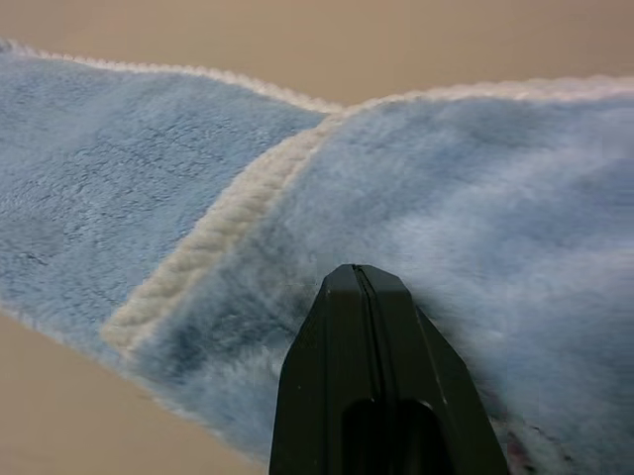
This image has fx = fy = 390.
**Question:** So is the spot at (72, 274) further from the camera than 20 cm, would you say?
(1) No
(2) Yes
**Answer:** (1)

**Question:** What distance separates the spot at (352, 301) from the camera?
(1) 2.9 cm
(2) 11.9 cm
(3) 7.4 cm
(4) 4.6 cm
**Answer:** (3)

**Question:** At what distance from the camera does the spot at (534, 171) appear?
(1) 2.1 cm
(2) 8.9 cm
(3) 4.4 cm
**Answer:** (2)

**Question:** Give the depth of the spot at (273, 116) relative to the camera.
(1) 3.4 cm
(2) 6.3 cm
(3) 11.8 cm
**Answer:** (3)

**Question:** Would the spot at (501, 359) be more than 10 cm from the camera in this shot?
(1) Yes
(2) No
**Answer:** (2)

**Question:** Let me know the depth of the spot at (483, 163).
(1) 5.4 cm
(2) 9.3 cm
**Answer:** (2)

